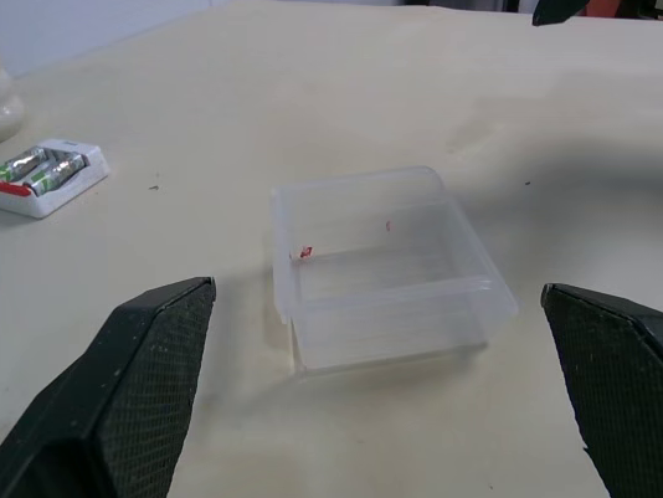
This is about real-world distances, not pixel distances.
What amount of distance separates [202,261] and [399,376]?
14.6 cm

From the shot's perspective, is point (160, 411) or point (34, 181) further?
point (34, 181)

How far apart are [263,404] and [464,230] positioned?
0.459 feet

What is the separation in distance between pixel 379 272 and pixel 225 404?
0.108 m

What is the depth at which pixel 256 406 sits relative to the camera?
21.5 centimetres

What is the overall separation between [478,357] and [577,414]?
13.9cm

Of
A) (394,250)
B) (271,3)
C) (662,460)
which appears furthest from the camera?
(271,3)

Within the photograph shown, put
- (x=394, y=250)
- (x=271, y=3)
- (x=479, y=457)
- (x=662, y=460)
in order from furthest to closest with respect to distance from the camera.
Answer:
(x=271, y=3) > (x=394, y=250) > (x=479, y=457) > (x=662, y=460)

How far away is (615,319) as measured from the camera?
7.7cm

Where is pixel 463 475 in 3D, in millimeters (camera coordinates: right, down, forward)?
(48, 83, 177)

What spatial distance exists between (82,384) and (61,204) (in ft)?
1.156

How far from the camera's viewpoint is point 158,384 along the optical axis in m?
0.072

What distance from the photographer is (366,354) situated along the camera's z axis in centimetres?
23.2

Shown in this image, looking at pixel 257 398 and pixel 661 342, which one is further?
pixel 257 398

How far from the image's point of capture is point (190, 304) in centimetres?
9.0

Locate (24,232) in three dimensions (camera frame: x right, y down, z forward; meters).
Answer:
(-0.217, -0.011, 0.353)

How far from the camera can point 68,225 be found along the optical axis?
35.4 cm

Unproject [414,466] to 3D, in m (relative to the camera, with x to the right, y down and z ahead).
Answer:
(0.031, 0.083, 0.184)

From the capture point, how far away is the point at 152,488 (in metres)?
0.070

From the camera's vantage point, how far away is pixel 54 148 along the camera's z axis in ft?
1.271

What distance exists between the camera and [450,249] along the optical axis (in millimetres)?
285

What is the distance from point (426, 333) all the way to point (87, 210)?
268 millimetres

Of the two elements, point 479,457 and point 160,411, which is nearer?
point 160,411
